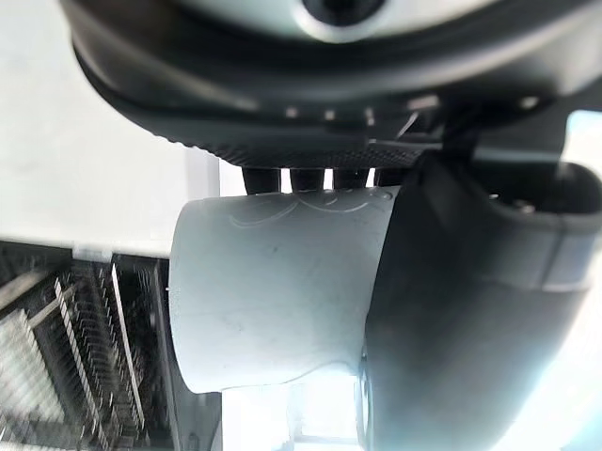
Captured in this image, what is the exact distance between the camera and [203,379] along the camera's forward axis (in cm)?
8.3

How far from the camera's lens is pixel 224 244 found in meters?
0.08

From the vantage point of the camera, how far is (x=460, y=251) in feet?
0.15

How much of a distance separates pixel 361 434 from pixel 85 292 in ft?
1.93

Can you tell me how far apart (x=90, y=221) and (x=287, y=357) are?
1.548 ft

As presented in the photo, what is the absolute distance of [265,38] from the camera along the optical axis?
41 millimetres

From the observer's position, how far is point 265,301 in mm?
80

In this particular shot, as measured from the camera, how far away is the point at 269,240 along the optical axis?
84 millimetres

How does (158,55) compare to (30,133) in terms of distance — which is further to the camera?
(30,133)

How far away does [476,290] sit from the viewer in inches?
1.77

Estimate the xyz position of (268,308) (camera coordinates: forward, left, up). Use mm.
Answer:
(80, 13, -20)

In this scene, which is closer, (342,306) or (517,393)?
(517,393)

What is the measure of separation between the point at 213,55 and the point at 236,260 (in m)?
0.05

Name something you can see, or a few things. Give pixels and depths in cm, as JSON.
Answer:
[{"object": "cup", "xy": [274, 292], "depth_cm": 8.0}]

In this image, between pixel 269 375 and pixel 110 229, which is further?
pixel 110 229

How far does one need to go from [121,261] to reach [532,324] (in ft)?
1.78

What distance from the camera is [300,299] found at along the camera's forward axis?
80 millimetres

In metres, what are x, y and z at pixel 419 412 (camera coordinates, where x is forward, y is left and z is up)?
(0.060, -0.022, -0.036)
